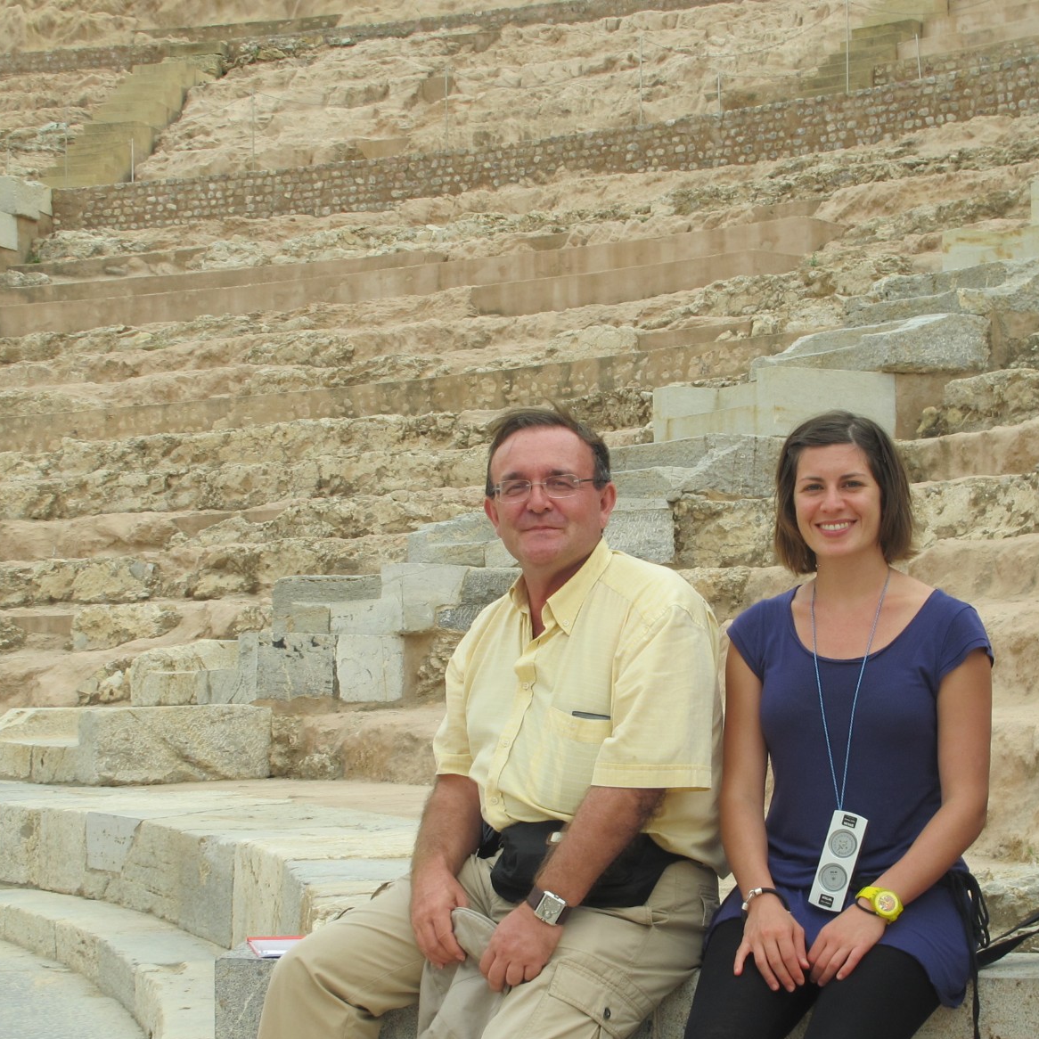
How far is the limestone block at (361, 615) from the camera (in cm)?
796.9
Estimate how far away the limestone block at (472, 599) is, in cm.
786.7
